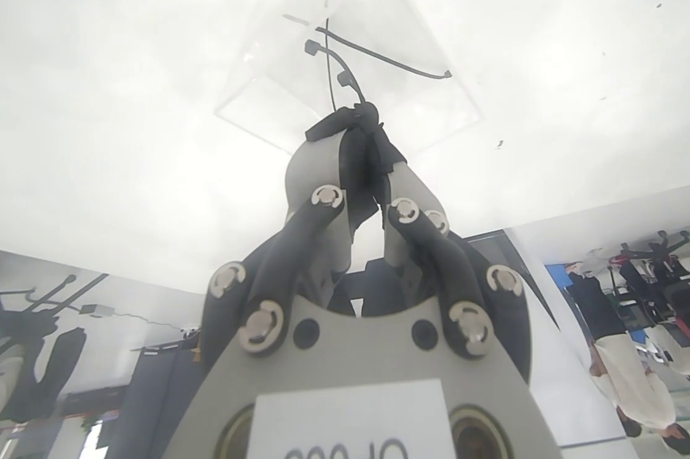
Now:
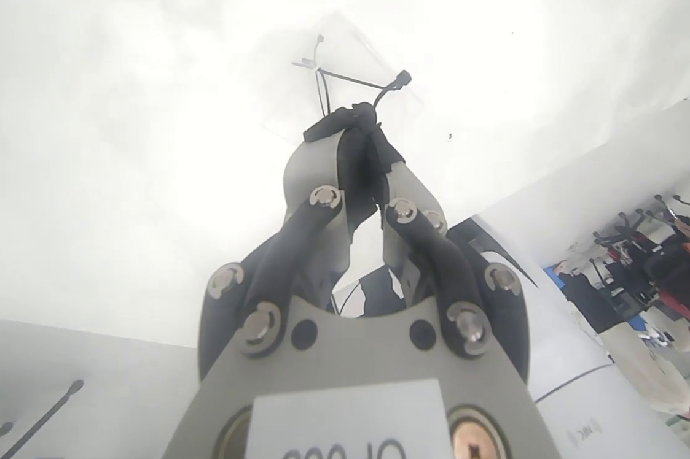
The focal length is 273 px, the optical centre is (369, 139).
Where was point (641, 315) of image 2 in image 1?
[646, 330]
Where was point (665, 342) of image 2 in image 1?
[661, 359]
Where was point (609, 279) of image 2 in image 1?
[623, 289]
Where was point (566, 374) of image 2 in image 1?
[566, 438]
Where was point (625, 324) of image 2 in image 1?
[625, 334]
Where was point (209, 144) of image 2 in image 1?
[167, 114]
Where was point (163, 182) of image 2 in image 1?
[115, 150]
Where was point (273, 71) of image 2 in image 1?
[252, 25]
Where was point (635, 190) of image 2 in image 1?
[688, 211]
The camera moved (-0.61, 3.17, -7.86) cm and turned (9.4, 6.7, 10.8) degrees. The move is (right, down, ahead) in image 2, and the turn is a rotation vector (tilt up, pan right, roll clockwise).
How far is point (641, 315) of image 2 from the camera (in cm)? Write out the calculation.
In image 1: (646, 330)
Lens distortion: small
Corrected for the turn = (646, 330) rotated by (-9.4, -6.7, -10.8) degrees = (647, 321)
Shift in x = 647 − 641 = 6 px, too small to triangulate
Depth ≈ 348.8 cm
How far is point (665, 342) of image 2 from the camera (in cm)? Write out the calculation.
In image 1: (661, 359)
Lens distortion: small
Corrected for the turn = (661, 359) rotated by (-9.4, -6.7, -10.8) degrees = (670, 348)
Shift in y = 348 − 342 = 6 px, too small to triangulate
Depth ≈ 354.6 cm
